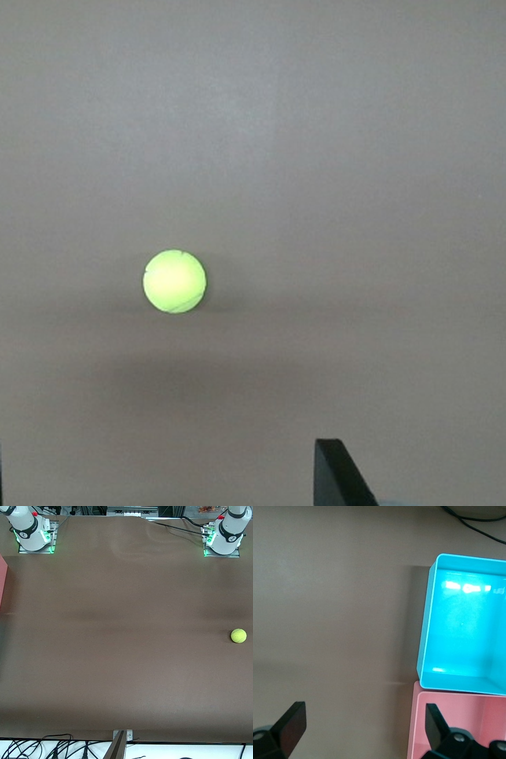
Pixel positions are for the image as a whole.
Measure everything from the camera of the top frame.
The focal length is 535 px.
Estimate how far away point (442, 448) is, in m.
0.597
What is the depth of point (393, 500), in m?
0.605
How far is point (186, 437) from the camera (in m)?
0.604
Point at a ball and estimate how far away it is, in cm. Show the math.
Location: (176, 283)
Opposite edges: (142, 281), (206, 281)
Size in the image = 206 - 142 = 64 px
Actual size: about 6.7 cm
Depth = focal length * actual size / size in the image = 535 * 6.7 / 64 = 56.0 cm
